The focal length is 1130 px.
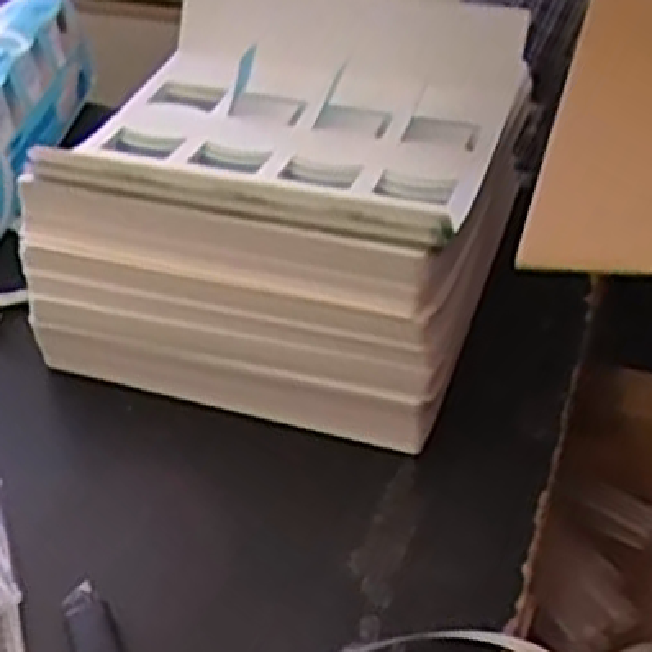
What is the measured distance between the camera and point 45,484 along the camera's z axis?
0.692 metres

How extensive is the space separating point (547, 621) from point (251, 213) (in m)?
0.334

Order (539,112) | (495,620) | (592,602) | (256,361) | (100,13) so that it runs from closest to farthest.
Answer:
(495,620)
(256,361)
(592,602)
(539,112)
(100,13)

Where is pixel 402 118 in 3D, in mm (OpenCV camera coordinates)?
(53, -144, 800)

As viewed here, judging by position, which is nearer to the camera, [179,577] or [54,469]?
[179,577]

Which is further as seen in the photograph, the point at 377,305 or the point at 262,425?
the point at 262,425

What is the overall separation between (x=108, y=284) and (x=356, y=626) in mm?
254

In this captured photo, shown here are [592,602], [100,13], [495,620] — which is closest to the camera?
[495,620]

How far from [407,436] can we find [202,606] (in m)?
0.168

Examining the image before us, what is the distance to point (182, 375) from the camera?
718 millimetres

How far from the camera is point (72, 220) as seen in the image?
68.6 centimetres

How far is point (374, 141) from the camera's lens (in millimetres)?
769

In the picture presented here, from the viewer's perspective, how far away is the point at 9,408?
74.7cm

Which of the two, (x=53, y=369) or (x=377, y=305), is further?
(x=53, y=369)

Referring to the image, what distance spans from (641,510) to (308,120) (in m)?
0.360

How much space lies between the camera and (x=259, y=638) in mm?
603

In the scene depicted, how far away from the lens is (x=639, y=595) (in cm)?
76.8

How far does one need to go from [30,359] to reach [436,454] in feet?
0.921

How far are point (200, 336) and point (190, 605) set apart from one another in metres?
0.164

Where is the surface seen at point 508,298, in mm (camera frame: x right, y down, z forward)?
(129, -19, 815)

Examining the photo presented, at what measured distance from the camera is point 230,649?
0.595 metres

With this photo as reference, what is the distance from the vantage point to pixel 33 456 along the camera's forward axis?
714mm

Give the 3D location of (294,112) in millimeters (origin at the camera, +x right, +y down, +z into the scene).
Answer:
(-23, -153, 818)
